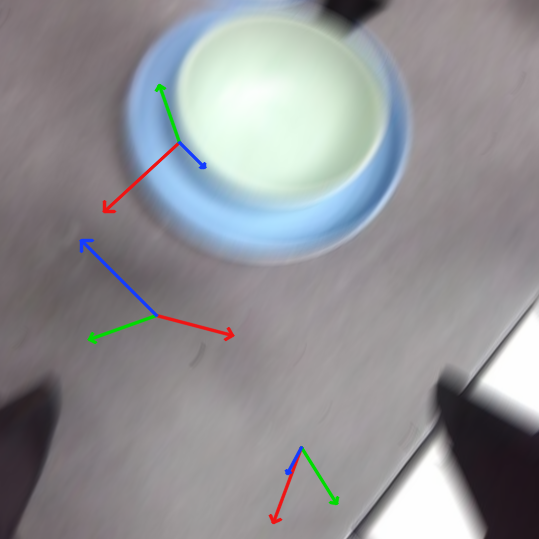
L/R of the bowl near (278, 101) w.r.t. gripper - Right
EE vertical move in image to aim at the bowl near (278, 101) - Up
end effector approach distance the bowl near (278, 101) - 348 millimeters
